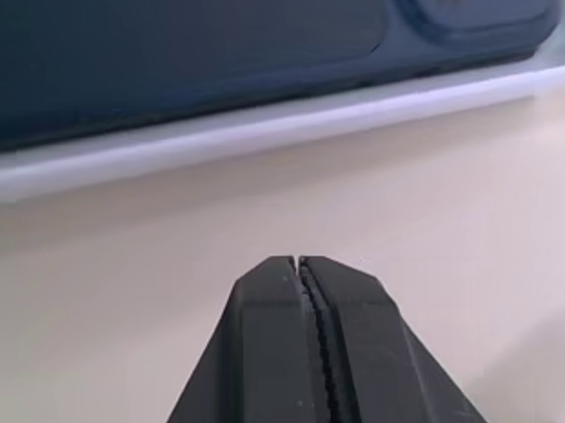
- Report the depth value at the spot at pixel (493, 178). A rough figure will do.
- 19 cm
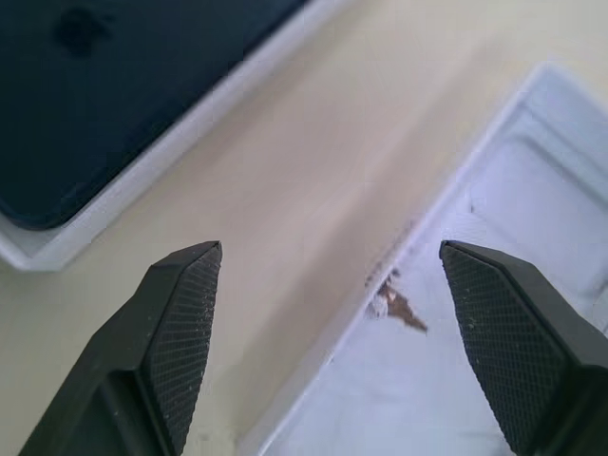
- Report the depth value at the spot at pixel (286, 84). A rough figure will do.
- 17 cm
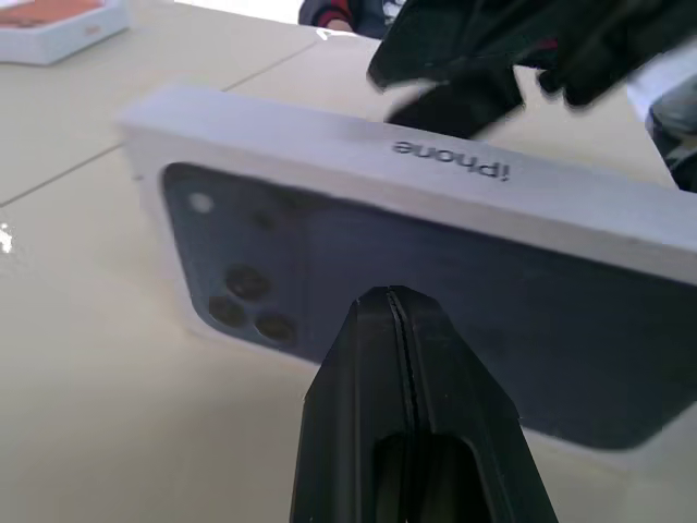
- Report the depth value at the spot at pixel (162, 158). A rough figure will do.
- 12 cm
